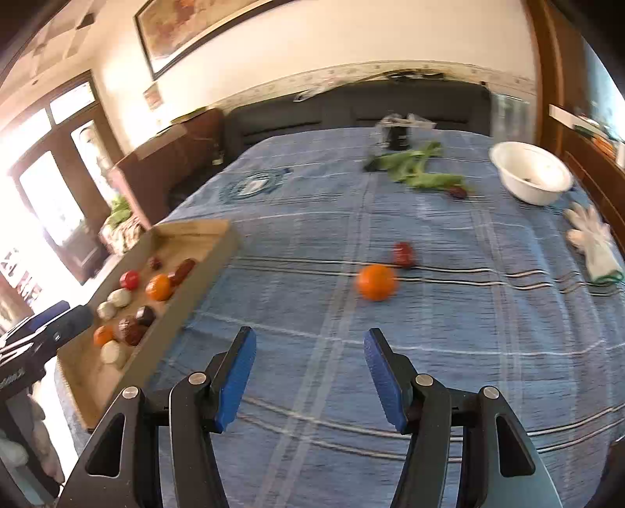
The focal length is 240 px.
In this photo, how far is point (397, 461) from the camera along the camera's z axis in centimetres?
11.2

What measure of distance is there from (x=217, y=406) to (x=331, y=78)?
5.046 ft

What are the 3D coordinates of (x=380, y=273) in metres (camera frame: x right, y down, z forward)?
(0.062, 0.003, 0.202)

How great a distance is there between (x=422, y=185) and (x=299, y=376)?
295 mm

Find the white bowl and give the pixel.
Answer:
(507, 171)

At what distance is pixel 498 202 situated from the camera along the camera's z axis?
0.25 meters

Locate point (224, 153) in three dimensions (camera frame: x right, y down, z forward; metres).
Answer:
(-0.619, -0.854, 1.544)

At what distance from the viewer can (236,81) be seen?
1.36 metres

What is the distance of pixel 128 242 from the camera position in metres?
1.65

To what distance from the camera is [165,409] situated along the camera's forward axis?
6.0cm

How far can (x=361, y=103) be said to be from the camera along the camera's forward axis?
1039 millimetres

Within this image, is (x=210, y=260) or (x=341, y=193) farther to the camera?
(x=341, y=193)

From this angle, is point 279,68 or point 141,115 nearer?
point 279,68

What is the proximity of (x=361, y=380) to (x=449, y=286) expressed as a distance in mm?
118

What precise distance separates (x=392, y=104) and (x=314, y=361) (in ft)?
4.25

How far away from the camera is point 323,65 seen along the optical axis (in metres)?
1.11

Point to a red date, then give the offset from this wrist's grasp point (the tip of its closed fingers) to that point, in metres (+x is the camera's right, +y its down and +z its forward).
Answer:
[404,254], offset (0.091, -0.051, 0.091)

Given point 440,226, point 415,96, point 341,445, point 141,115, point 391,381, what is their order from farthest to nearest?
point 141,115, point 415,96, point 440,226, point 341,445, point 391,381

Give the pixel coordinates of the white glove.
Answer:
(593,242)

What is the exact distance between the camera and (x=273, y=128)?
1.33 metres

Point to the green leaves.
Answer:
(418, 168)

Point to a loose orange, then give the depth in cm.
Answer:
[375, 282], 19.9 cm
